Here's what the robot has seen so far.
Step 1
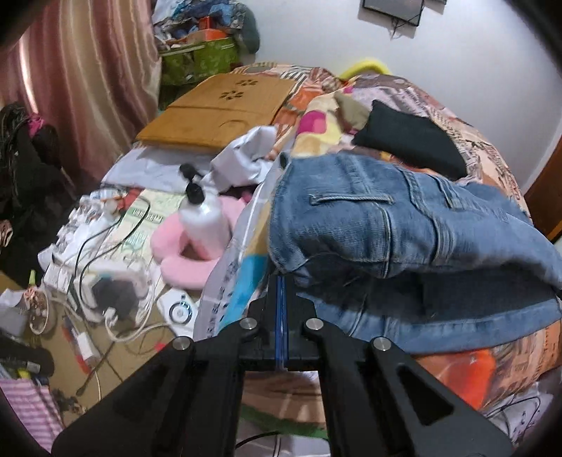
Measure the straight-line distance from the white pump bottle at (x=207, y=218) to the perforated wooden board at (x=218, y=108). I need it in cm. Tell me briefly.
36.9 cm or so.
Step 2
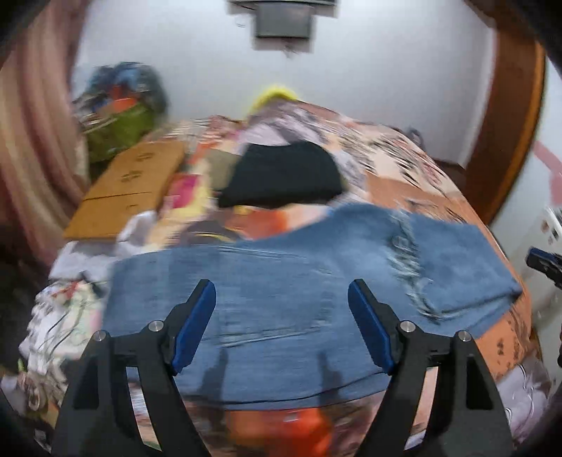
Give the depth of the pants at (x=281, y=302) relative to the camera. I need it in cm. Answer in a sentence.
Its depth is about 20.4 cm.
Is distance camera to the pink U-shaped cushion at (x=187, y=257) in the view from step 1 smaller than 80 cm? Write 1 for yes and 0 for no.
1
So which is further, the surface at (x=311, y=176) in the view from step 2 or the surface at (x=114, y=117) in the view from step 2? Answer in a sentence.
The surface at (x=114, y=117) in the view from step 2 is further away.
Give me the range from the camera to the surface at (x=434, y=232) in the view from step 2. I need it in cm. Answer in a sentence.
I'd estimate 25.4 cm.
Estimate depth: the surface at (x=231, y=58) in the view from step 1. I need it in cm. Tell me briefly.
Approximately 116.9 cm.
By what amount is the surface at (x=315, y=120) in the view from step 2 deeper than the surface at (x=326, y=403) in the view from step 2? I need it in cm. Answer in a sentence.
It's 58.9 cm deeper.
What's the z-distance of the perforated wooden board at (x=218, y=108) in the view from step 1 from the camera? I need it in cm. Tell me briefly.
Depth: 49.0 cm.
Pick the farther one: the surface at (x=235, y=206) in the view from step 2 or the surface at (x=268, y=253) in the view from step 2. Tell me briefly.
The surface at (x=235, y=206) in the view from step 2.
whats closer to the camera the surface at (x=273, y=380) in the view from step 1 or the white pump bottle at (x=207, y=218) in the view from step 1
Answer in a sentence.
I'd say the surface at (x=273, y=380) in the view from step 1.
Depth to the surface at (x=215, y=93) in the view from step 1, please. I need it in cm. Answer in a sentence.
It's about 55.5 cm away.
